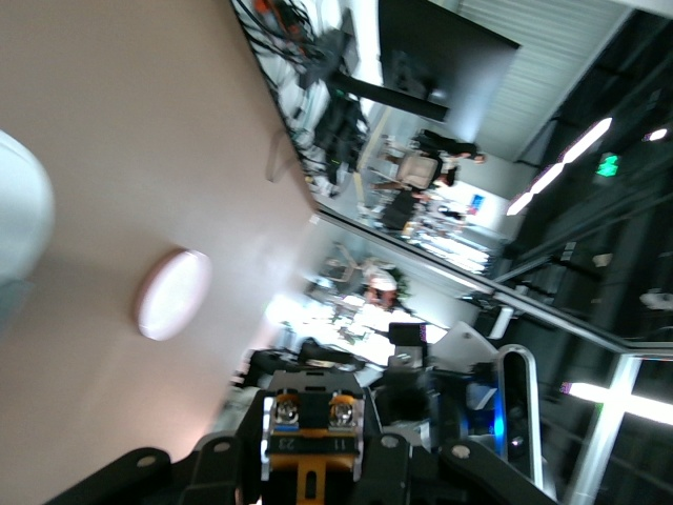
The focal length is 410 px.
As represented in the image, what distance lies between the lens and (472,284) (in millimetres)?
1304

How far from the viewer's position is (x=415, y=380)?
27.6 centimetres

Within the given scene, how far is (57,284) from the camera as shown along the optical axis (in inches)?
20.70

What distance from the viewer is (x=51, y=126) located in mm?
431

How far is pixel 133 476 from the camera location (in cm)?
10.2

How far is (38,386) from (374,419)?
63.1 cm

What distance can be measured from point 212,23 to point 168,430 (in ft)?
3.253

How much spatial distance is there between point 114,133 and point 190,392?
0.822 meters

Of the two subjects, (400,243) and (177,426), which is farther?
(400,243)

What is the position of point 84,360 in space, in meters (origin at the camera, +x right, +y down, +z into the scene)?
(-0.406, 0.164, 0.643)

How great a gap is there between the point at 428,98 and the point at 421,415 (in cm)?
100.6

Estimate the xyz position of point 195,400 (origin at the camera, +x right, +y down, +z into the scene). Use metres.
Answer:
(-0.423, 0.418, 1.184)

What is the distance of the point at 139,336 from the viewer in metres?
0.764

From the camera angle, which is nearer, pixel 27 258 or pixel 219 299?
pixel 27 258

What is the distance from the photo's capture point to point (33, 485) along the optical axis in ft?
2.137

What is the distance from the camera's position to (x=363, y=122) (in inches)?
49.95

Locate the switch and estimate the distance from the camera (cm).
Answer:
[306, 426], 10.8 cm
